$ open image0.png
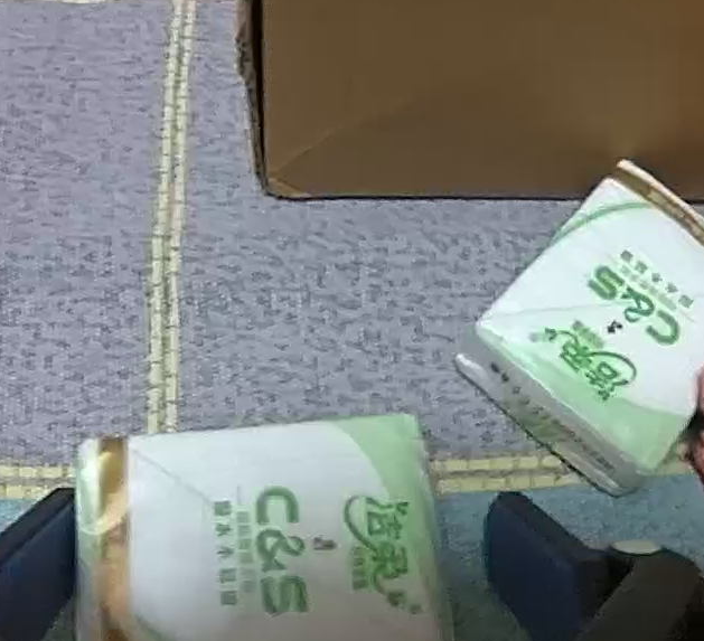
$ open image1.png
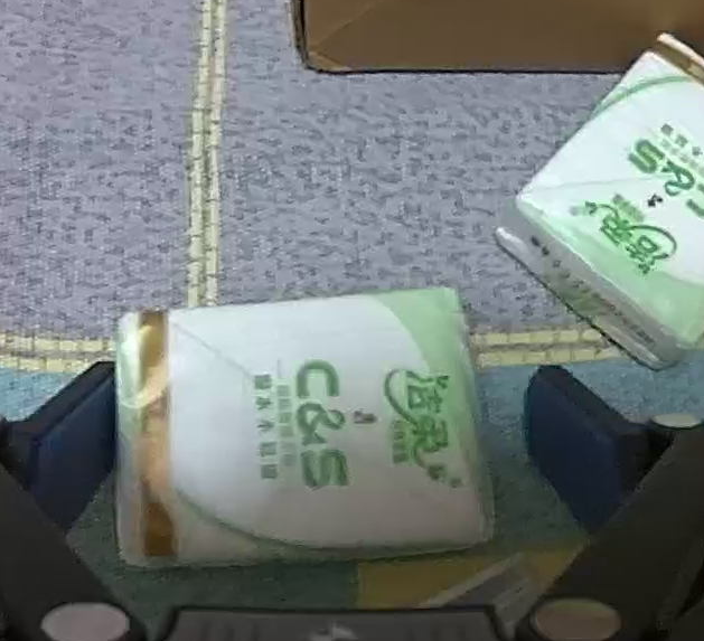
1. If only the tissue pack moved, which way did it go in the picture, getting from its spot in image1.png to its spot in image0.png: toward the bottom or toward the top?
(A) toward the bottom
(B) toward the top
(A)
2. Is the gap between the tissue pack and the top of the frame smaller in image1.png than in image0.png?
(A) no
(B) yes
(B)
